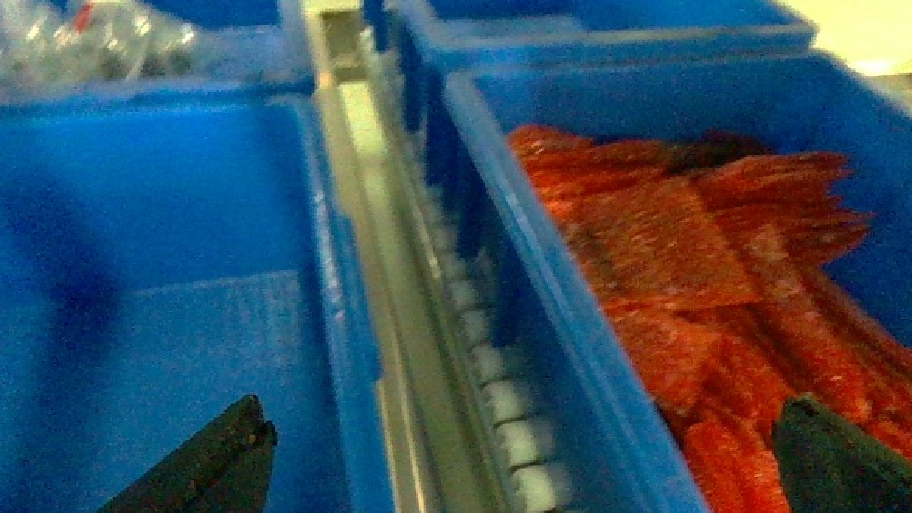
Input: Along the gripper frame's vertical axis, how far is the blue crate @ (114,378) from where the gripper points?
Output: 21.7 cm down.
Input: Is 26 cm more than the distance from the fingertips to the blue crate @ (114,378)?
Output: No.
